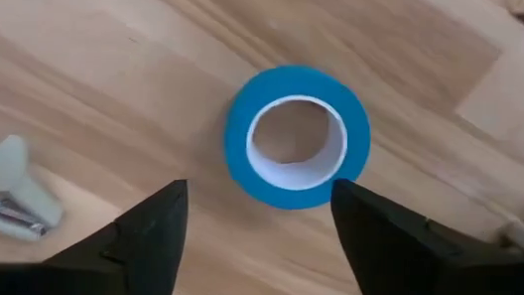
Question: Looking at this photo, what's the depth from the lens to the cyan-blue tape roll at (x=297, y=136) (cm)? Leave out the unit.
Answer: 15.9

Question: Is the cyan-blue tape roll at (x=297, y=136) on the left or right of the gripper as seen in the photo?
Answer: right

